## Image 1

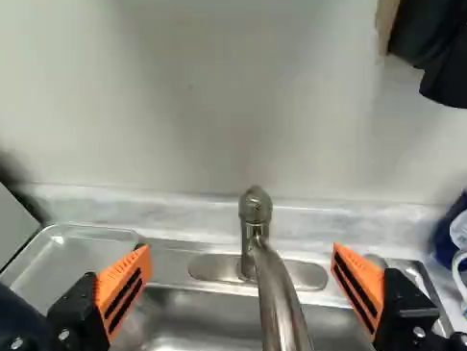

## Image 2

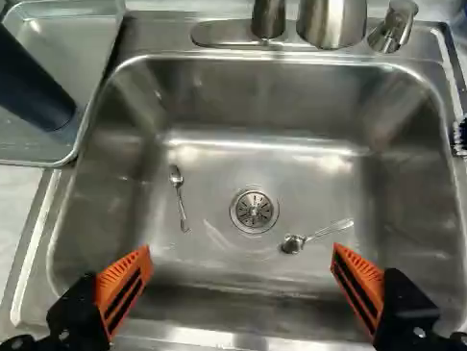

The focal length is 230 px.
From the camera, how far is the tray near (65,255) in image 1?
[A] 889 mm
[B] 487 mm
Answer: B
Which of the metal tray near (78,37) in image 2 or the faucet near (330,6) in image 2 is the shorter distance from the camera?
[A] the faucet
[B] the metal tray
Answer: A
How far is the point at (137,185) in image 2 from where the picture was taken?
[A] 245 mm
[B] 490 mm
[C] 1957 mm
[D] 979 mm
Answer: B
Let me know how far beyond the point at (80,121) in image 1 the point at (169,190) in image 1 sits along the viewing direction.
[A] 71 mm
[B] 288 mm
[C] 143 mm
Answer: A
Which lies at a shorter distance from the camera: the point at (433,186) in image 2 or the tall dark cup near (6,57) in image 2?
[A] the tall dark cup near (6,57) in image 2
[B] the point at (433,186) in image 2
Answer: A
